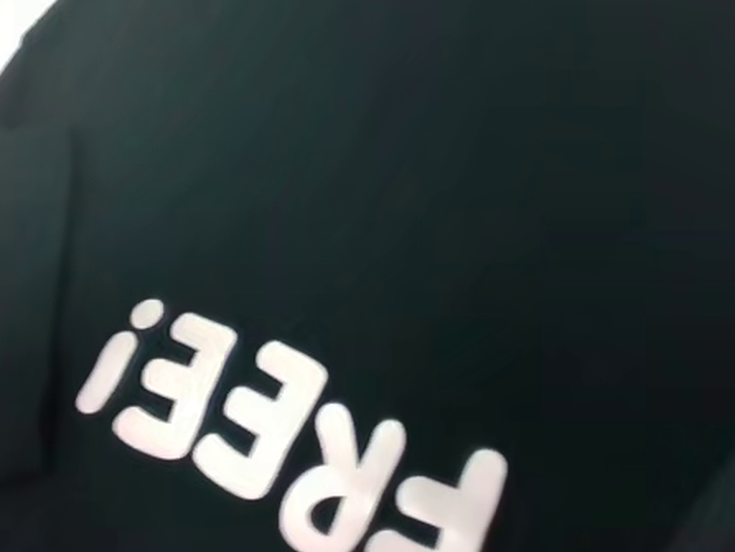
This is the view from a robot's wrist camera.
Q1. What is the depth value of the spot at [419, 421], in inches?
A1. approx. 13.0 inches

Q2. Out of the spot at [452, 238] and the spot at [228, 104], which is closer in?
A2. the spot at [452, 238]

Q3. Can you tell me which is farther away, the spot at [2, 271] or the spot at [673, 93]?
A3. the spot at [2, 271]

Q4. Give the depth of the spot at [23, 37] relative to the camera. Measure in inches.
A4. approx. 21.3 inches

Q5. what is distance between the spot at [452, 238] and the spot at [50, 254]
Measure in inches.
A5. approx. 7.3 inches

Q6. If I'm looking through this camera, how far away is the spot at [50, 254], in inches?
A6. approx. 17.3 inches

